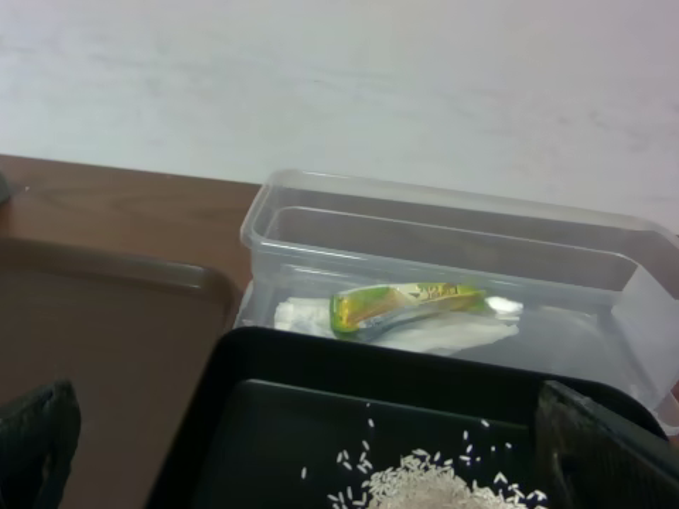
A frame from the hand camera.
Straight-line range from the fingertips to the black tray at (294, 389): 0.228 meters.
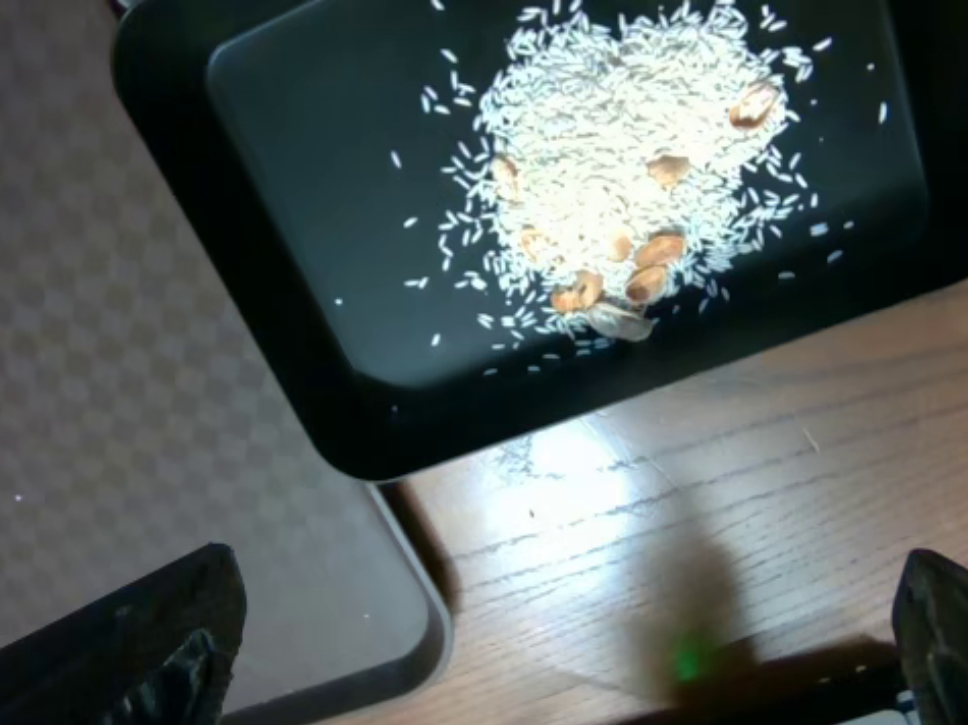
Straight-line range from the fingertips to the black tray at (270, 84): 0.240 meters.
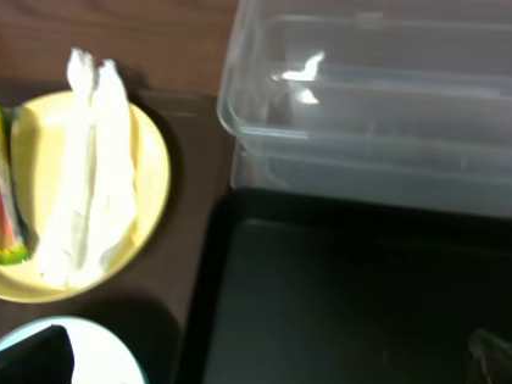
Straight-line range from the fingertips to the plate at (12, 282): 0.282 meters.
